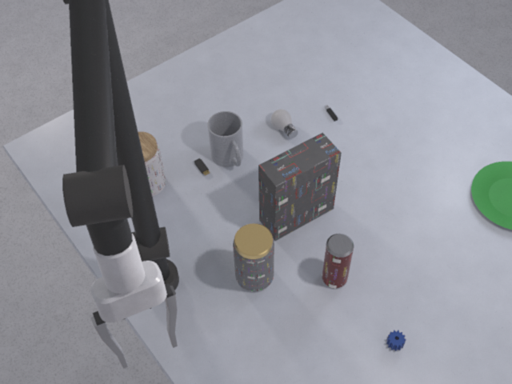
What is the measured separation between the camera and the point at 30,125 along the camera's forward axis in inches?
110.82

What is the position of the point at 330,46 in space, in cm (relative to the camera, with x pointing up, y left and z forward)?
(38.7, -20.0, 180.8)

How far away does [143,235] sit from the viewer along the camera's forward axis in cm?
122.7

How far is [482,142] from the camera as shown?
1606 mm

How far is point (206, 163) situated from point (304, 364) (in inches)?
20.93

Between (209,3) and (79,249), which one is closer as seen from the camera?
(79,249)

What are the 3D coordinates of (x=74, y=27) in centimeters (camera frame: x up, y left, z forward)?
(19.7, 21.8, 81.2)

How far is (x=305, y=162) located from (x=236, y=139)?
23.6 cm

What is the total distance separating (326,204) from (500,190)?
0.40 metres

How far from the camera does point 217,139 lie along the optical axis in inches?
59.05

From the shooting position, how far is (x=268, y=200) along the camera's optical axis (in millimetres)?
1370

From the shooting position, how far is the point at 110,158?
2.419 feet

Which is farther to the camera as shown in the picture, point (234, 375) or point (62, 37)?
point (62, 37)

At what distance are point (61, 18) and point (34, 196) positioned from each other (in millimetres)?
1035

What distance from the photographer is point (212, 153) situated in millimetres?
1560

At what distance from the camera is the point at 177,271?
1.38m

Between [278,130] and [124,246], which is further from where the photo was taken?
[278,130]
